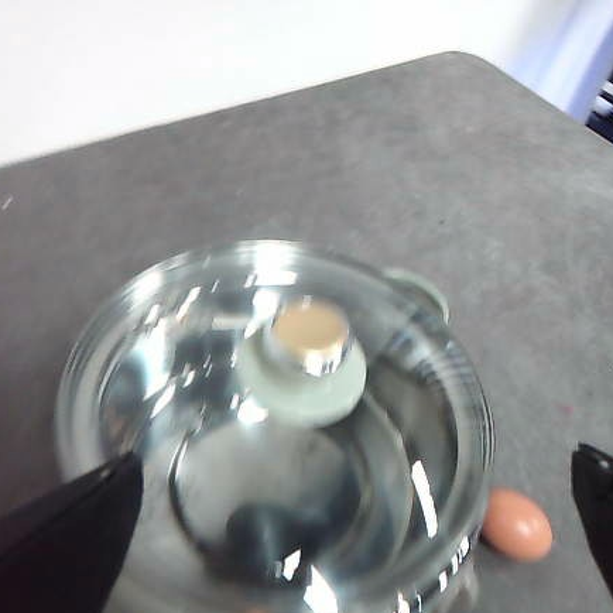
Q1. Interpolating halfway from the lid toward the egg located at 514,528, is the new point to the left or right of where you started?
A1. right

Q2. Tapping the lid on its left side as the camera sees it: will that move the lid away from the egg located at 514,528?
A2. no

Q3. Scanning the photo from top to bottom, which of the lid or the egg located at 514,528 would you reach first?
A3. the lid

